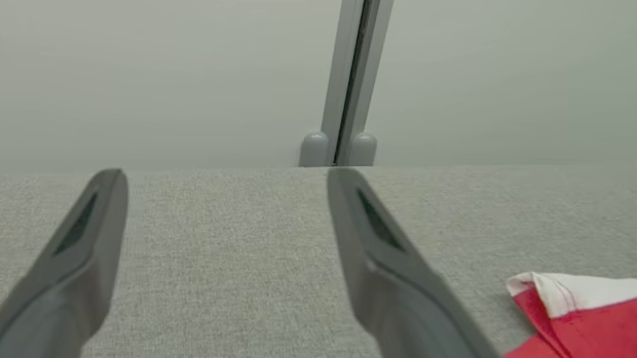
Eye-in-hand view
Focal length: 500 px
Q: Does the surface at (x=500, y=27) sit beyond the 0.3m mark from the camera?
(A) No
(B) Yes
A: B
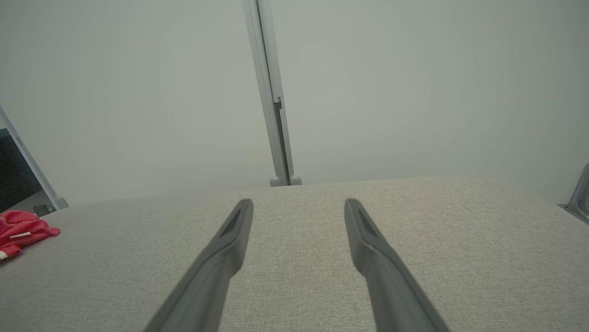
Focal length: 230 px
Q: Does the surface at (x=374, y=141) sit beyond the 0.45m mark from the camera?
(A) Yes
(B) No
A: A
